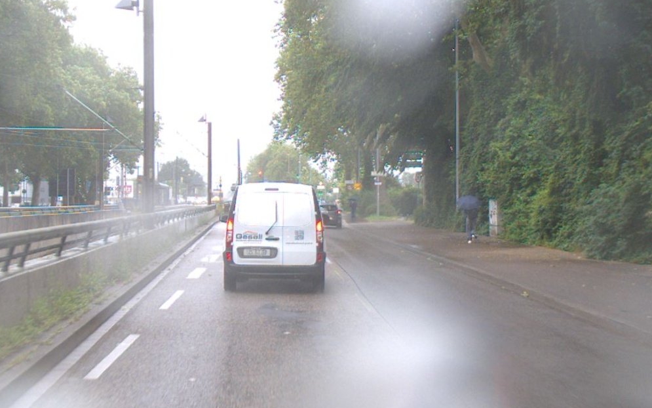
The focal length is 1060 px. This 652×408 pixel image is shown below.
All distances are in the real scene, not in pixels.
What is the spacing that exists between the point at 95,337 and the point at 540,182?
27.6m

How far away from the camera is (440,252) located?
3061 cm

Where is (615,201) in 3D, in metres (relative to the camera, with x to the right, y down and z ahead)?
(7.17, -0.05, 26.56)

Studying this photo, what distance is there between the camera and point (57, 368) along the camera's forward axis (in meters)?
9.51

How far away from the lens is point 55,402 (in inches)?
311

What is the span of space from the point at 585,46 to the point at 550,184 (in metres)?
5.95

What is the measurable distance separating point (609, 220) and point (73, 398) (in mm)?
20728

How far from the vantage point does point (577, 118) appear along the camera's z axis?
104 ft

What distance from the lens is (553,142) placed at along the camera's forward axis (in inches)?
1517

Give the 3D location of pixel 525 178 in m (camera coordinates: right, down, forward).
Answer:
(6.99, -0.86, 37.54)

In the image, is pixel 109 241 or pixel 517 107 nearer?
pixel 109 241

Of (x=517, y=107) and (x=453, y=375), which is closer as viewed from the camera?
(x=453, y=375)

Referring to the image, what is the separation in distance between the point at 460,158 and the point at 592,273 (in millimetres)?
25316

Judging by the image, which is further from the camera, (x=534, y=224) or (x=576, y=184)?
(x=534, y=224)

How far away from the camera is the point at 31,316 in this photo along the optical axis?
420 inches

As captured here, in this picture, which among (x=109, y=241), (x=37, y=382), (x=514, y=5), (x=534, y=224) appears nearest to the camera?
(x=37, y=382)

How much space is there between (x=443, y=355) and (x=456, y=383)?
1.52 meters

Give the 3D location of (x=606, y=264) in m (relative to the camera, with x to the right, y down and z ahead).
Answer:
(6.32, 1.29, 24.22)

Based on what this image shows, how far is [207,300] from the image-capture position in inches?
659

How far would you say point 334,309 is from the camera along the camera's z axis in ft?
49.0

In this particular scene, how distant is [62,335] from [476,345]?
4479mm

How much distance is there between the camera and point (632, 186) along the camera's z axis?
2566 centimetres

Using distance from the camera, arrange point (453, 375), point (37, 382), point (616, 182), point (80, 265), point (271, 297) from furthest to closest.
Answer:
1. point (616, 182)
2. point (271, 297)
3. point (80, 265)
4. point (453, 375)
5. point (37, 382)
